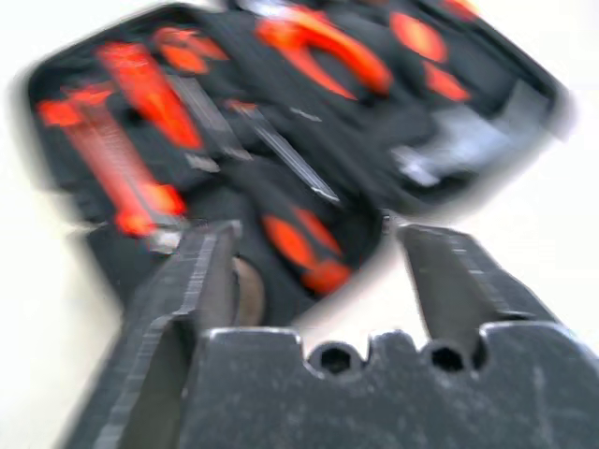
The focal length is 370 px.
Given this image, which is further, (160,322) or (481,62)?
(481,62)

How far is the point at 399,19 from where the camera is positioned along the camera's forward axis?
25.8 centimetres

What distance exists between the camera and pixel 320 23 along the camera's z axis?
257 millimetres

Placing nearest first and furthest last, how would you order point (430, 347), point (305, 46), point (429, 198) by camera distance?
point (430, 347) < point (429, 198) < point (305, 46)

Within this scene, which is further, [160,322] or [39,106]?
[39,106]

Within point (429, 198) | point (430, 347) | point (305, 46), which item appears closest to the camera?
point (430, 347)

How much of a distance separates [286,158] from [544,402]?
18.6cm

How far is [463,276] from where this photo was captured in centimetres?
7.5

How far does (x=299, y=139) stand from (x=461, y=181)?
9.7 cm

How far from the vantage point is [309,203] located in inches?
8.14

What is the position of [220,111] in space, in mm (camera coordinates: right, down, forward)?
(-48, -72, 232)

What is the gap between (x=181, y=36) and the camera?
0.843ft

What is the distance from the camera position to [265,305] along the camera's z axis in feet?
0.602

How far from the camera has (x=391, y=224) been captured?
0.201m

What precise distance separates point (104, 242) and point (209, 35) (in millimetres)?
161

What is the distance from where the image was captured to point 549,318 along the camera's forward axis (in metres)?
0.068

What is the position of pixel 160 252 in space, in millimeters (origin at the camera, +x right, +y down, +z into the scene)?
(-72, 13, 194)

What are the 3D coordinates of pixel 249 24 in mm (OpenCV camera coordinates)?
(-34, -142, 258)

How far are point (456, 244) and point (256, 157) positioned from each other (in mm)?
157

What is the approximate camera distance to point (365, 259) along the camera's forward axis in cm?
19.9

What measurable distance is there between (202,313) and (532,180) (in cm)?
24.0

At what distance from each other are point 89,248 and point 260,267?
0.089 metres
